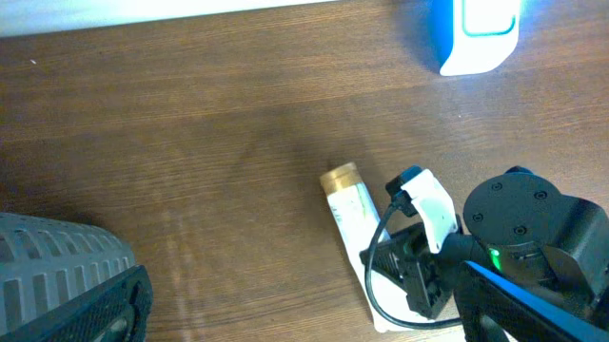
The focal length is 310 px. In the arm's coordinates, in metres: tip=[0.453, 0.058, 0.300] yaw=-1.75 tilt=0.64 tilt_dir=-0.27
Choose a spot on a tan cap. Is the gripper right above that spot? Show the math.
Tan cap: at (337, 180)
Spot straight below the gripper: (289, 240)
Offset right in the picture ≈ 0.058 m
Offset up in the picture ≈ 0.074 m
Picture right, in the arm's axes = (cos(yaw), sin(yaw)) = (cos(-1.75), sin(-1.75)) = (-0.178, -0.984)
Picture up, in the arm's axes = (-sin(yaw), cos(yaw)) = (0.984, -0.178)
Move = offset right · picture right + offset up · picture up = 0.058 · (-0.178, -0.984) + 0.074 · (0.984, -0.178) = (0.062, -0.070) m
Target = tip + move = (0.453, 0.058) + (0.062, -0.070) = (0.515, -0.012) m
Distance to move = √(0.062² + (-0.070)²) = 0.094 m
Lined up (within 0.02 m)? 0.094 ≥ 0.02, so no
